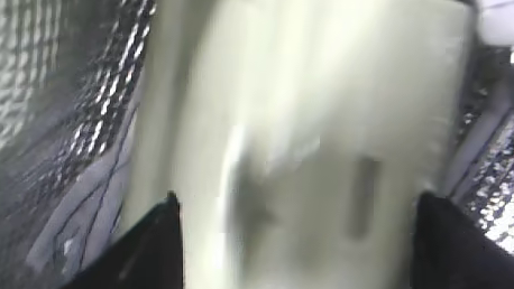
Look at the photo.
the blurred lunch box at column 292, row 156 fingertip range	19 millimeters
